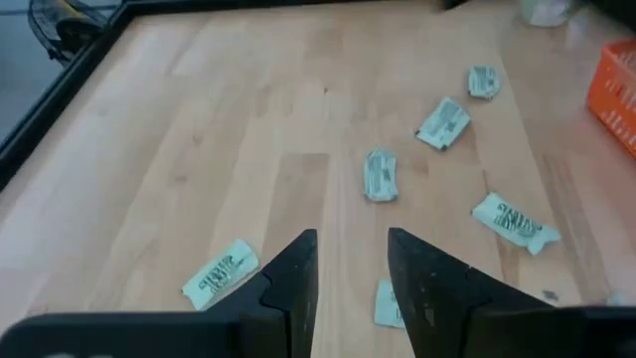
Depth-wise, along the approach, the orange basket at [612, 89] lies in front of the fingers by 19.5 cm.
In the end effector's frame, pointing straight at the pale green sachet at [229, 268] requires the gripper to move down.
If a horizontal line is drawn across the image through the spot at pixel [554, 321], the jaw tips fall above it.
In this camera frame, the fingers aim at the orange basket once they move up.
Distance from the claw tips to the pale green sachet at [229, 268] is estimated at 18.2 cm.
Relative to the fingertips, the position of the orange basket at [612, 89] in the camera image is higher.
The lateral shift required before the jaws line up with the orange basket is 24.5 cm right.
